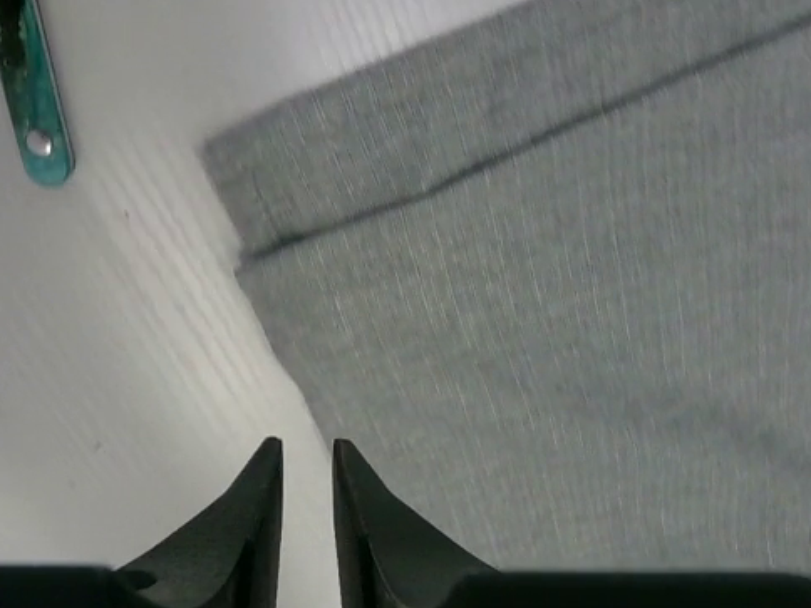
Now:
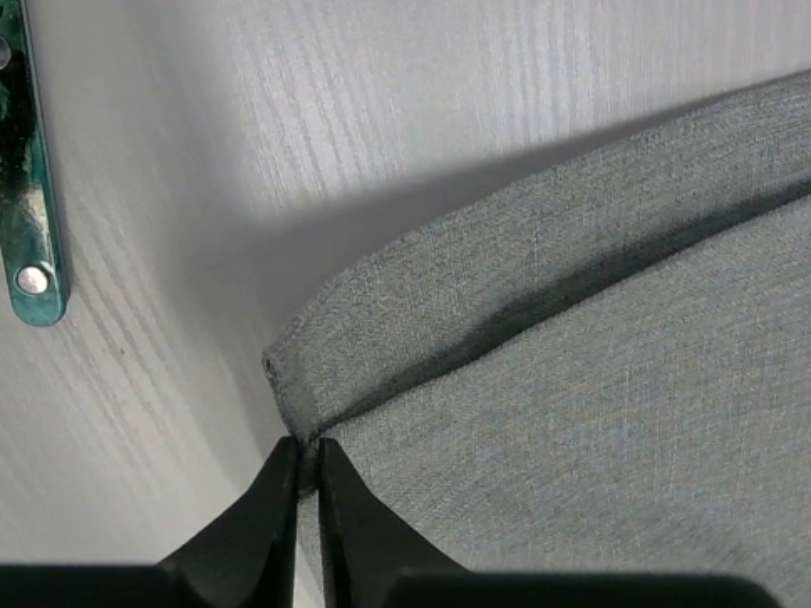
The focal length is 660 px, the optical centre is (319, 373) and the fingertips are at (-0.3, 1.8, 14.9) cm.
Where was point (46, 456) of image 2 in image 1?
[70, 316]
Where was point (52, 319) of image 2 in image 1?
[60, 179]
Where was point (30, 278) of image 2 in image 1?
[37, 141]
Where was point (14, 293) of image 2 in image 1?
[24, 157]
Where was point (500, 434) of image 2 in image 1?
[480, 299]
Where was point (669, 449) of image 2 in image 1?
[675, 324]
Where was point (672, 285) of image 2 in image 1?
[638, 136]
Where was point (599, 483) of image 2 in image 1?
[604, 362]
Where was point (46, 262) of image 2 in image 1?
[49, 125]
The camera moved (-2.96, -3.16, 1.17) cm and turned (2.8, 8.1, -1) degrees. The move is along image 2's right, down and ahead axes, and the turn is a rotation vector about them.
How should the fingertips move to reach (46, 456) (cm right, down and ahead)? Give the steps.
Match in image 1: (70, 316)
Lens distortion: small
Without the rotation = (70, 316) rotated by (-2.8, -8.1, 1) degrees = (-41, 340)
Shift in y = 340 - 456 = -116 px
Pixels from centre = 340 - 373 = -33 px
Depth = (focal length × move down - pixels from centre × move ahead) / shift = (660 × (-3.16) - (-33) × 1.17) / (-116) = (-2085.6 - (-38.61)) / (-116) = -2046.99 / (-116) = 17.6 cm
Right of the camera = (x - centre x) × depth / focal length = (46 - 319) × 17.6 / 660 = -7.3 cm
Down from the camera = (y - centre y) × depth / focal length = (456 - 373) × 17.6 / 660 = 2.2 cm
From the fingertips = (right, down, depth) - fingertips = (-7.3, 2.2, 17.6) - (-0.3, 1.8, 14.9) = (-7.0, 0.4, 2.7) cm
Would the fingertips close on that exact spot? no
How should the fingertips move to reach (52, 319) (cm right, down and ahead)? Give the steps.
Match in image 1: (60, 179)
Lens distortion: small
Without the rotation = (60, 179) rotated by (-2.8, -8.1, 1) degrees = (-47, 196)
Shift in y = 196 - 319 = -123 px
Pixels from centre = 196 - 373 = -177 px
Depth = (focal length × move down - pixels from centre × move ahead) / shift = (660 × (-3.16) - (-177) × 1.17) / (-123) = (-2085.6 - (-207.09)) / (-123) = -1878.51 / (-123) = 15.3 cm
Right of the camera = (x - centre x) × depth / focal length = (52 - 319) × 15.3 / 660 = -6.2 cm
Down from the camera = (y - centre y) × depth / focal length = (319 - 373) × 15.3 / 660 = -1.3 cm
From the fingertips = (right, down, depth) - fingertips = (-6.2, -1.3, 15.3) - (-0.3, 1.8, 14.9) = (-5.9, -3.1, 0.4) cm
Would the fingertips close on that exact spot? no
